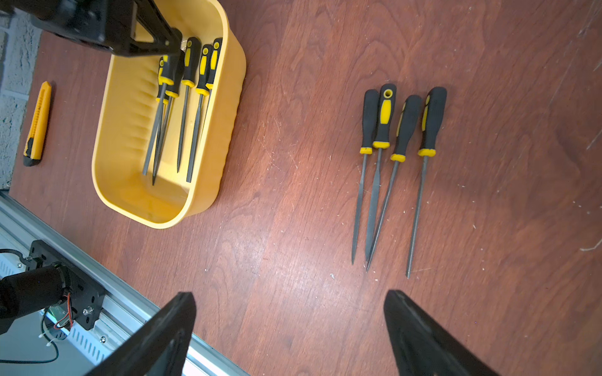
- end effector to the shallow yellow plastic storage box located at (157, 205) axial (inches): 7
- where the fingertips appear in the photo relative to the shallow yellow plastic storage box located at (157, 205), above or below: below
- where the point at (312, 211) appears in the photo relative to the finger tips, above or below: above
